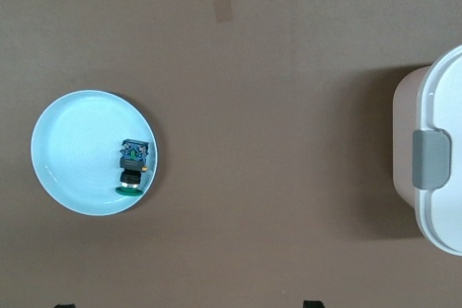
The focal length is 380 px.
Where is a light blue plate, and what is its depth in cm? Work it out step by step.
Pixel: (80, 131)
Opposite edges: (31, 152), (156, 152)
Apparent size = 156 - 31 = 125 px
Actual size: about 18.5 cm
Depth = focal length * actual size / apparent size = 380 * 18.5 / 125 = 56.2 cm
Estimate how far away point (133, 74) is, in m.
0.55
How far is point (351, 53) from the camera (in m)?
0.53
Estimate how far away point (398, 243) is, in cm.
58.6
